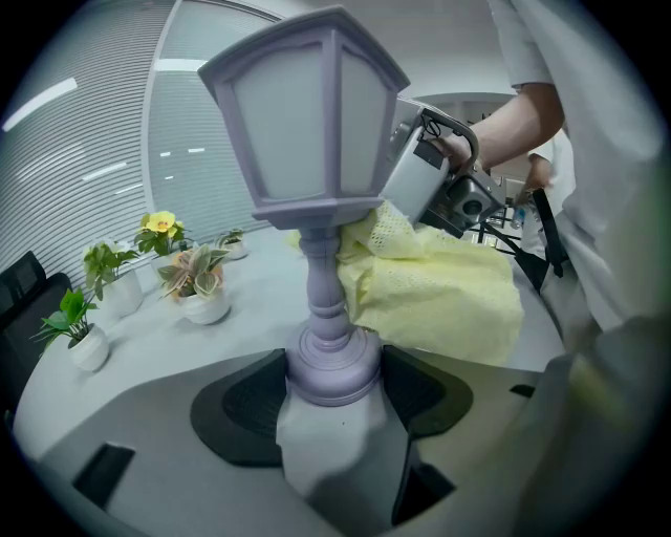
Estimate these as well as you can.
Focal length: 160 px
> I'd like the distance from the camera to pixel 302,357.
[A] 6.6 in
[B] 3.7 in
[B] 3.7 in
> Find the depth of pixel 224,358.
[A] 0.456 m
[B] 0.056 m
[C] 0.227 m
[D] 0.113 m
[D] 0.113 m
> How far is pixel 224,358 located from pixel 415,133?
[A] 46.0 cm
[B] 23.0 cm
[B] 23.0 cm
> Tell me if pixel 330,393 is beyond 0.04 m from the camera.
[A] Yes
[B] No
[A] Yes
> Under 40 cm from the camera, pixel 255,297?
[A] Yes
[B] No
[A] Yes
